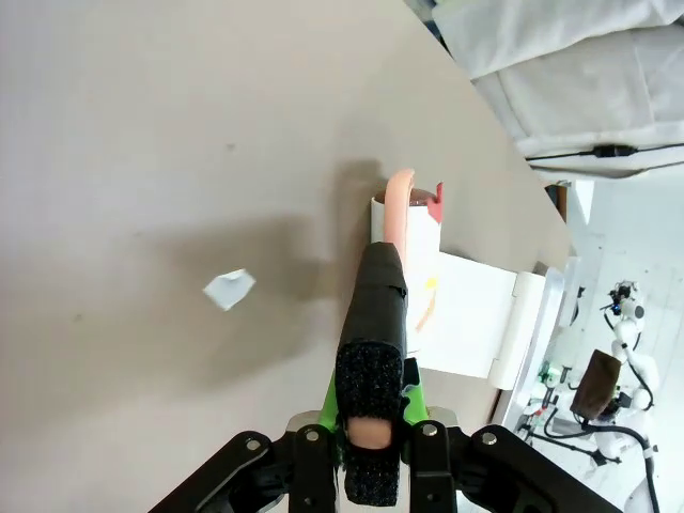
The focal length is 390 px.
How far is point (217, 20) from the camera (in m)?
0.140
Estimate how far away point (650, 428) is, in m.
0.786
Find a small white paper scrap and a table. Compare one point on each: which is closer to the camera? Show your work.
Small white paper scrap: at (230, 290), depth ≈ 18.2 cm
Table: at (161, 140), depth ≈ 13.9 cm
Depths: 13.9 < 18.2
Closer to the camera: table
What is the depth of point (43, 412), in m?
0.118
